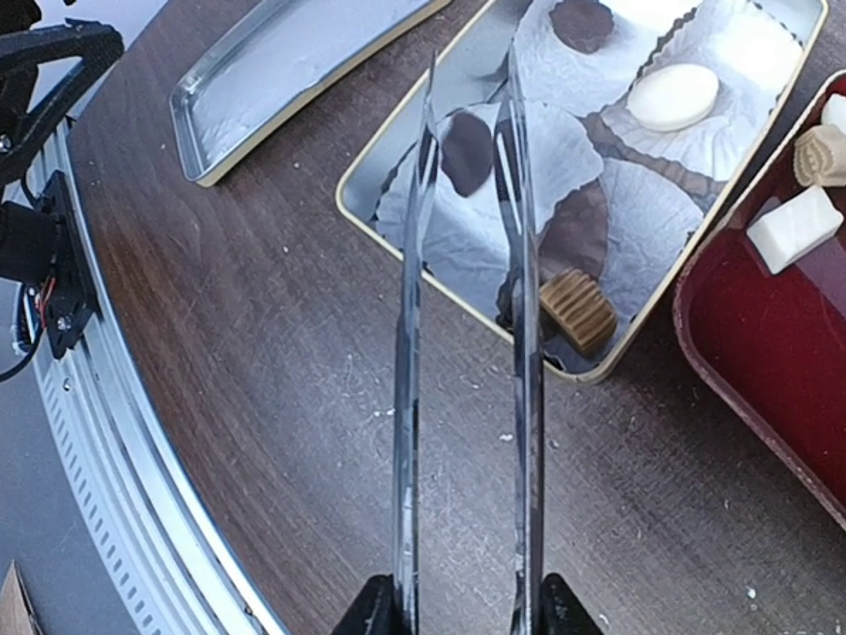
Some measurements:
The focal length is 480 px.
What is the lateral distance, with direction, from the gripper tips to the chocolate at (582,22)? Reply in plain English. Maybe 5.3 centimeters to the right.
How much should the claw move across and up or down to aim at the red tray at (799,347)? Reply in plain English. Correction is 12.9 centimeters to the right and 2.2 centimeters up.
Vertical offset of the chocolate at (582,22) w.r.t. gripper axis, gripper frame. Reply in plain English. I'd say 14.4 centimeters up.
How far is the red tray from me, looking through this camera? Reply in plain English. I'd estimate 15.3 centimeters.
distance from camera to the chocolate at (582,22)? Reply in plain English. 17.9 centimeters.
